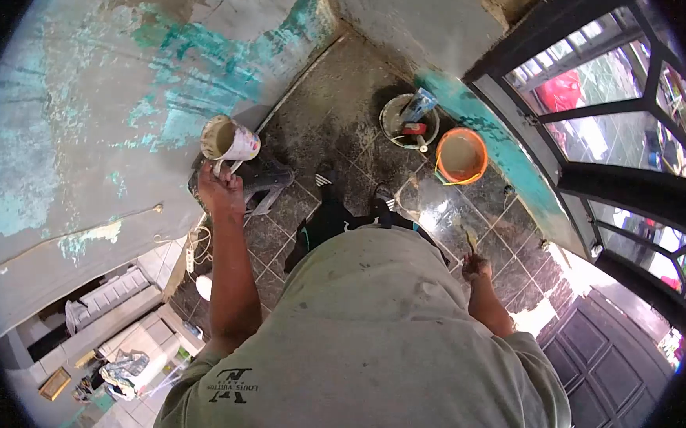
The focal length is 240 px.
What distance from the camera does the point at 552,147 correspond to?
730 mm

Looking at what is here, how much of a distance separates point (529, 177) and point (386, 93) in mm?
919

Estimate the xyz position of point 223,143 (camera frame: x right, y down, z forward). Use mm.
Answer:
(-255, -151, 459)

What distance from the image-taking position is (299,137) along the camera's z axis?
138.6 centimetres

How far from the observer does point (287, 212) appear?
153.4cm

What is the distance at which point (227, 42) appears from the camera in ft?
2.13

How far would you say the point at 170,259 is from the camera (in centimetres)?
172.6

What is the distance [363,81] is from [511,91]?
32.73 inches

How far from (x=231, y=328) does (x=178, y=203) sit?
3.888 feet

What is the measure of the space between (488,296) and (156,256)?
8.010ft

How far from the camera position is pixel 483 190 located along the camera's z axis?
1305mm

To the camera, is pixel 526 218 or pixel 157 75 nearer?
pixel 157 75

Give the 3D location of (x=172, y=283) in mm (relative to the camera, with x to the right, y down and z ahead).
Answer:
(-1628, 676, 1832)

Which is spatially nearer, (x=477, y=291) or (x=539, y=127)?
(x=477, y=291)

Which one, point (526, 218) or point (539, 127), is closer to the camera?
point (539, 127)

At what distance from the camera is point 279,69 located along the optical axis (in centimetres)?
105.3

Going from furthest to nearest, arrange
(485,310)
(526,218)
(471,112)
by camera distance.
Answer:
(526,218), (471,112), (485,310)

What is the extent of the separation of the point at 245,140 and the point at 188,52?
0.50 metres

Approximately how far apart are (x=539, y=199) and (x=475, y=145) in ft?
1.72

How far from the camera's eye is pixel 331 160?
1.39 metres

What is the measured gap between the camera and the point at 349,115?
132.4 centimetres

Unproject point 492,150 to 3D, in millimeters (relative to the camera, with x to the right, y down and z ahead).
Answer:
(823, -347, 1117)

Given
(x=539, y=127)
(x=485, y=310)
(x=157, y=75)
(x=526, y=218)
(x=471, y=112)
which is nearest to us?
(x=485, y=310)
